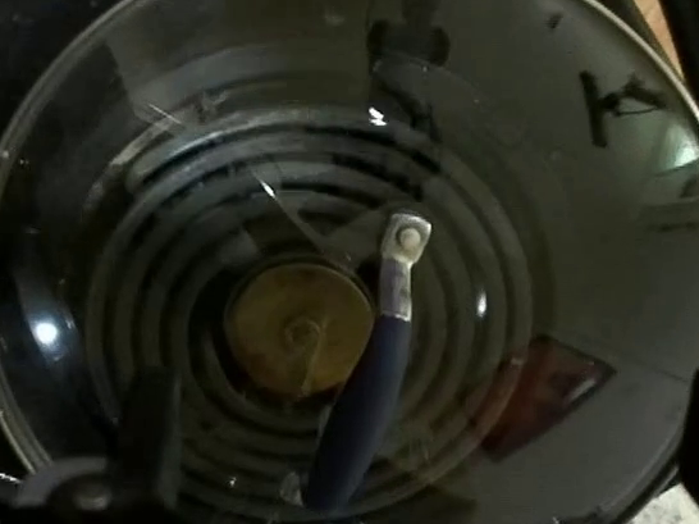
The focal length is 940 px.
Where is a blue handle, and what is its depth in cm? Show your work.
Pixel: (360, 415)
Opposite edges: (319, 512), (403, 320)
Size in the image = √((403 - 319)² + (512 - 320)²) = 210 px
Physical size ≈ 7.2 cm
Distance from the camera = focal length · physical size / size in the image = 940 · 7.2 / 210 = 32.2 cm
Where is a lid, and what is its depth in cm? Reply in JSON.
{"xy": [353, 264], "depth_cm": 37.9}
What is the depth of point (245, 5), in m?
0.338
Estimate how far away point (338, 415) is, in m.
0.309
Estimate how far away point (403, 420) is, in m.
0.413
